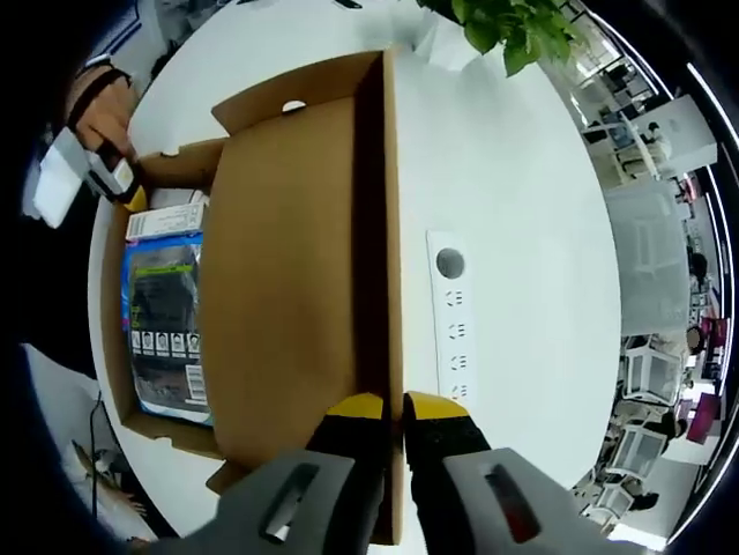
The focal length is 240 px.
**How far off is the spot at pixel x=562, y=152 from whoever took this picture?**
Close to 42cm.

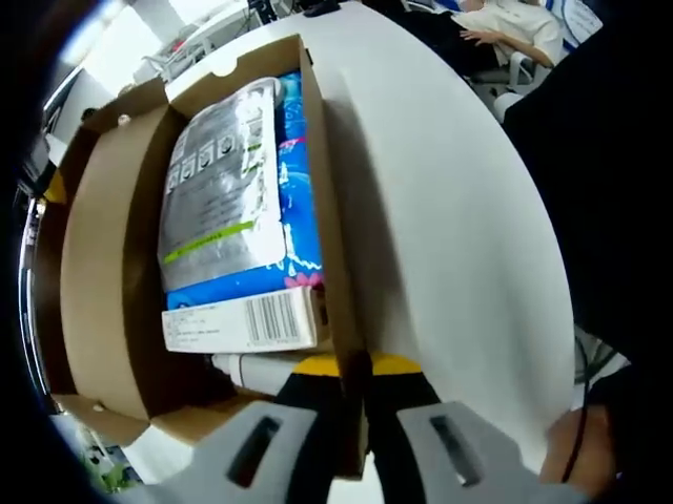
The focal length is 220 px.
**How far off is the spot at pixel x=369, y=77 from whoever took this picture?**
Close to 20cm.

